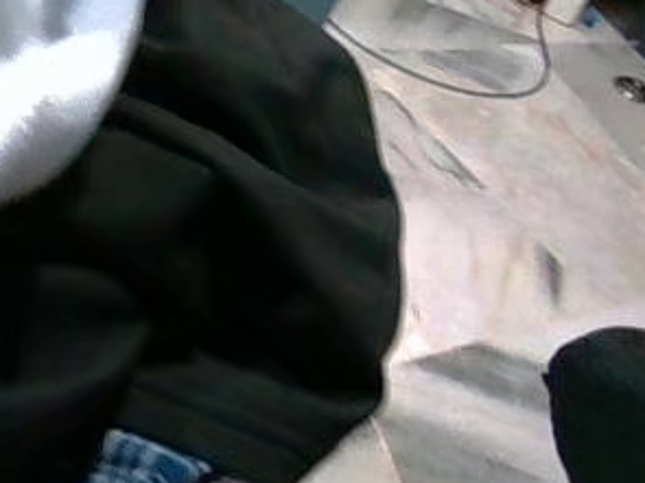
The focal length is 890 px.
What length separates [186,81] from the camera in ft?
0.910

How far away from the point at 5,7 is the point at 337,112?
0.171 meters

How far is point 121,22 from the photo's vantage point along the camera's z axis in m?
0.208

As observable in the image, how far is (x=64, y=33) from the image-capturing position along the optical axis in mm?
195

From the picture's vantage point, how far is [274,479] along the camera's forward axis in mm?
240

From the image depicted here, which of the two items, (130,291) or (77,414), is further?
(130,291)

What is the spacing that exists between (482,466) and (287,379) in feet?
2.721

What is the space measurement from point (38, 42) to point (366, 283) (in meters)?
0.133

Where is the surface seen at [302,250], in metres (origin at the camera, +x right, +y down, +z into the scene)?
(-0.006, 0.003, 0.264)

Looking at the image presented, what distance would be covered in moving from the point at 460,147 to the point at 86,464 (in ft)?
4.225

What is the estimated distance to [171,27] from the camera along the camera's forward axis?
284mm

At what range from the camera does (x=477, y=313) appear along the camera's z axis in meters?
1.202

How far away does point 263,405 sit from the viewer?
24.6 cm

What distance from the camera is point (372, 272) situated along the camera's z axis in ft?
0.956

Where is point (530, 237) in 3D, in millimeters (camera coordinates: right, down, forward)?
(299, -2, 1357)

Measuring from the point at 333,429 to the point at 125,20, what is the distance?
4.94 inches

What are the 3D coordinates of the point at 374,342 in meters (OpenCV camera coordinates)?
(0.016, 0.031, 0.274)

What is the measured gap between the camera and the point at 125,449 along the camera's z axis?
0.221m

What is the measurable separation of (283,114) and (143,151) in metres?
0.074
